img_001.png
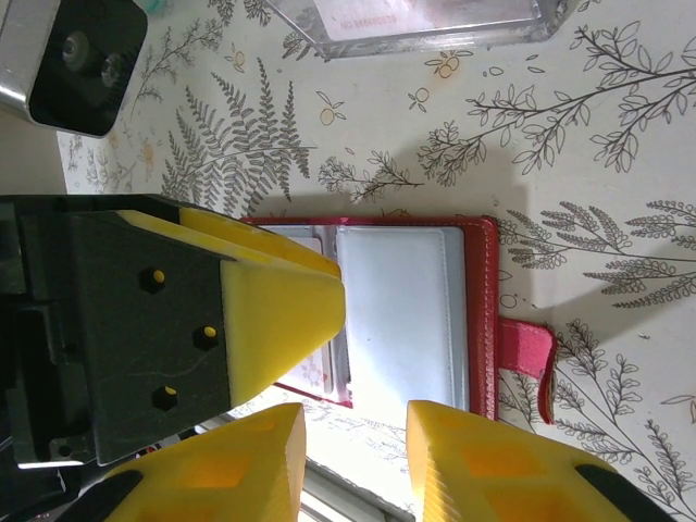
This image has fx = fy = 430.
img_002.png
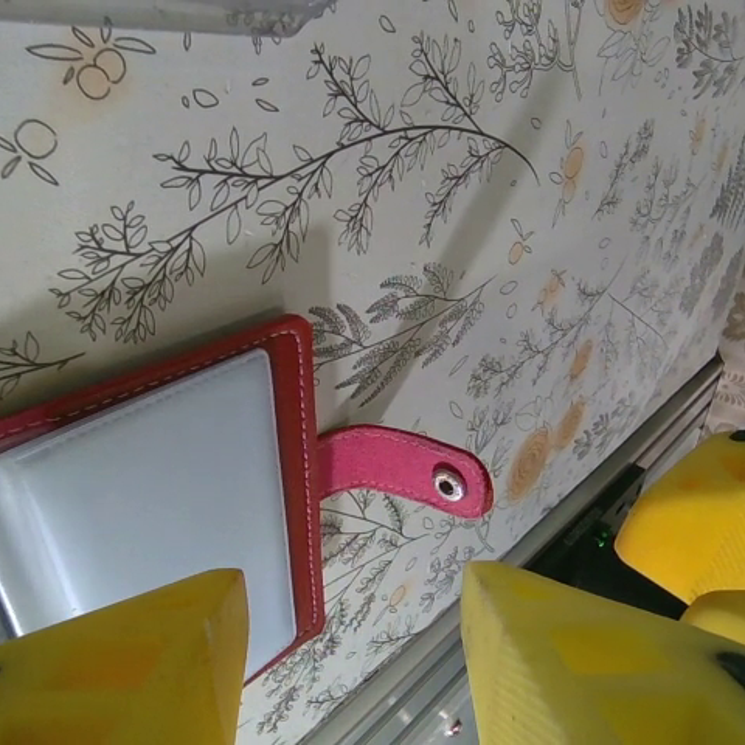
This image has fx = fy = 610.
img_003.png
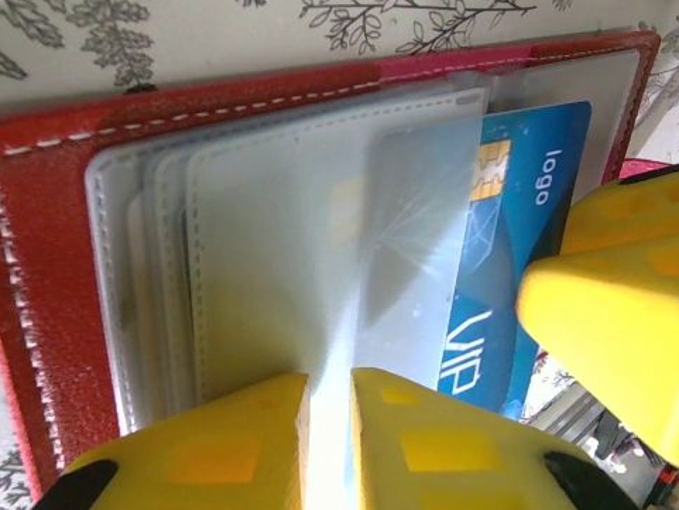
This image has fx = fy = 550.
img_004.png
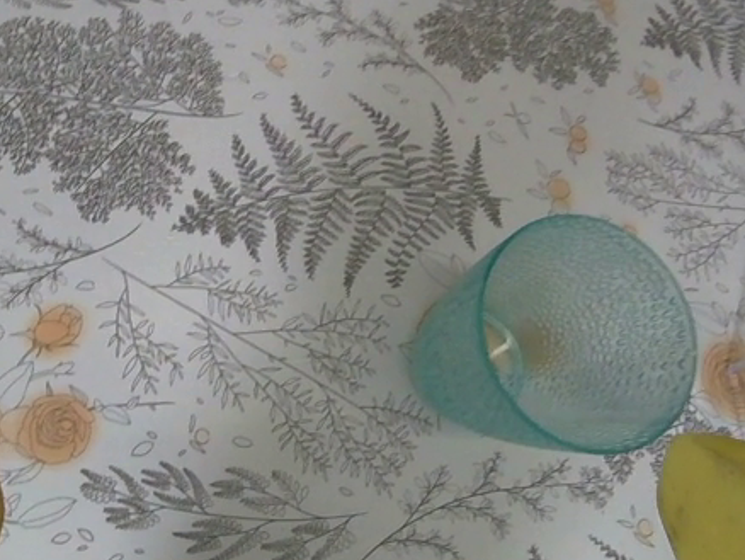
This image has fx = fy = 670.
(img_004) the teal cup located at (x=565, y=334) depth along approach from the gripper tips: 6.3 inches
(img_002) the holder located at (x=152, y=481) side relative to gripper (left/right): left
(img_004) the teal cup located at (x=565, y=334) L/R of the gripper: right
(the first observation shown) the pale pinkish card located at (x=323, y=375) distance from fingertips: 5.6 inches
